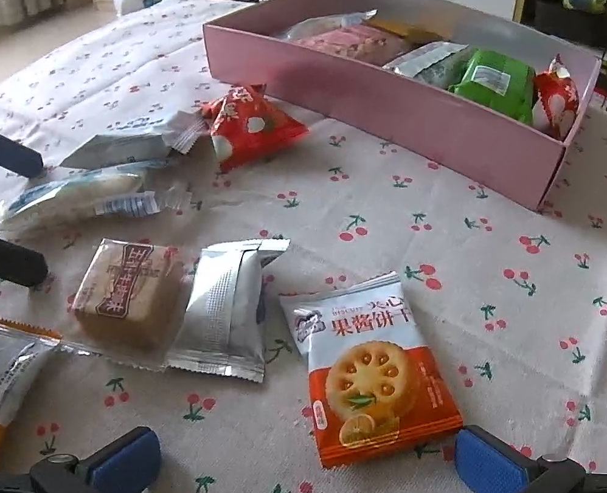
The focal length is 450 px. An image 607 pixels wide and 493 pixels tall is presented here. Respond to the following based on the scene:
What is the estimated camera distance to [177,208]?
22.1cm

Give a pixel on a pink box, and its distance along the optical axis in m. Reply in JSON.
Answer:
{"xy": [404, 104], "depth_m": 0.244}

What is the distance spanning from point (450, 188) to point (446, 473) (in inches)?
6.08

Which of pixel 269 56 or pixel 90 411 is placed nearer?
pixel 90 411

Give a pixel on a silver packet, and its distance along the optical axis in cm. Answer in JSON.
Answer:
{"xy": [228, 317], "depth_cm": 16.8}

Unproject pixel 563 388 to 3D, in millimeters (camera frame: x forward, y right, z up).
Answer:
(153, 104, -53)

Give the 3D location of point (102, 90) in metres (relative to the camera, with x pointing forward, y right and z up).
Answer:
(0.344, -0.167, 0.137)

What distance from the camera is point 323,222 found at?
0.716ft

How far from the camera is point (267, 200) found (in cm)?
22.9

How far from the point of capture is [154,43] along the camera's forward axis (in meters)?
0.417

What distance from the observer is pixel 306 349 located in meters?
0.160

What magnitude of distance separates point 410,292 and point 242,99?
14.8 cm

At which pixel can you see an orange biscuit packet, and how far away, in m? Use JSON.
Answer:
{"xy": [378, 377], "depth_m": 0.149}

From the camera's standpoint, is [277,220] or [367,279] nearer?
[367,279]

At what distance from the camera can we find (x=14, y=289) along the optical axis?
0.191 m

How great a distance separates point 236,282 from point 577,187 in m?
0.215

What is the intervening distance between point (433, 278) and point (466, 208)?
55 mm

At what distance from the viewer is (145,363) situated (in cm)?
15.8

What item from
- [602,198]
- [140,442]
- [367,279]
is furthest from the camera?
[602,198]

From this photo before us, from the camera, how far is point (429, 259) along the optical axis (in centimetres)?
20.1

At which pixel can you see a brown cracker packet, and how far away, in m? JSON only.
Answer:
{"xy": [127, 292], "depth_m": 0.164}
